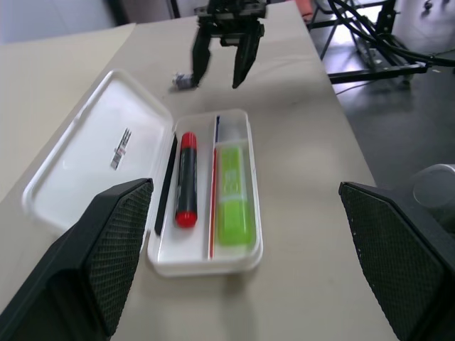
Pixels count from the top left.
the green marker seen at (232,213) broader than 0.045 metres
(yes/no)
No.
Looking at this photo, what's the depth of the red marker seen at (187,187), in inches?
10.0 inches.
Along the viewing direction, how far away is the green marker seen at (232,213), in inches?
9.0 inches.
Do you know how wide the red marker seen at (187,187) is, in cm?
1.6 centimetres.
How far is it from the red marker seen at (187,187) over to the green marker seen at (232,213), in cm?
5.1 centimetres.
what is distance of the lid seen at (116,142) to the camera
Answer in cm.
24.6 centimetres.
